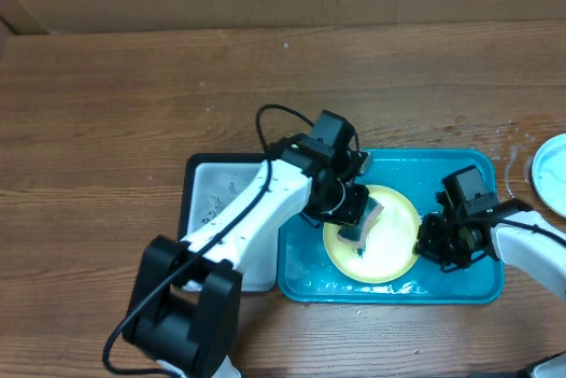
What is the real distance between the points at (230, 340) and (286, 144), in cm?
24.4
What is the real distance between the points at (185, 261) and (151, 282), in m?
0.036
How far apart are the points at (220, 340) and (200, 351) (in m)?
0.023
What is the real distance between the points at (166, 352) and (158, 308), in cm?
4.2
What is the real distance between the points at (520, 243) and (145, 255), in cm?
41.2
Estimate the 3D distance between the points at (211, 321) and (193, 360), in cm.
4.7
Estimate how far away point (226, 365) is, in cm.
61.8
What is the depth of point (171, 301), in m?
0.485
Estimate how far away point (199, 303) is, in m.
0.443
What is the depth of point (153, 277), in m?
0.452
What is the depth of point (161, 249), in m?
0.453
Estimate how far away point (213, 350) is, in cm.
46.3
